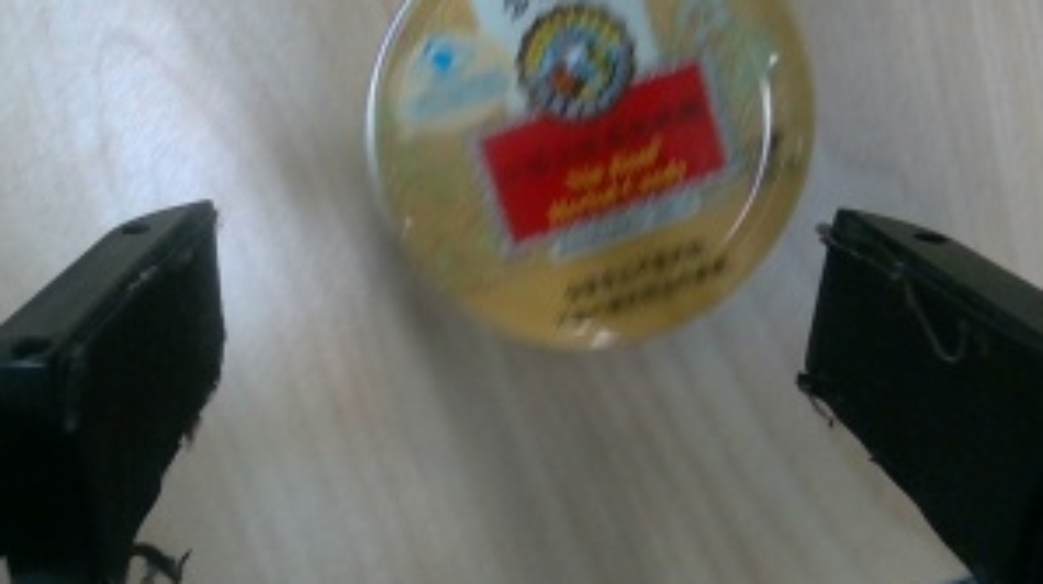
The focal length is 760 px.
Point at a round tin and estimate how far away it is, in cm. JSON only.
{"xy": [593, 92], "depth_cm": 11.6}
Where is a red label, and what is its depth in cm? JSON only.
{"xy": [579, 169], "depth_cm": 11.9}
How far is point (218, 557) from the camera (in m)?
0.153
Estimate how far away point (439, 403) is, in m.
0.150
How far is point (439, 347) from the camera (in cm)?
14.8
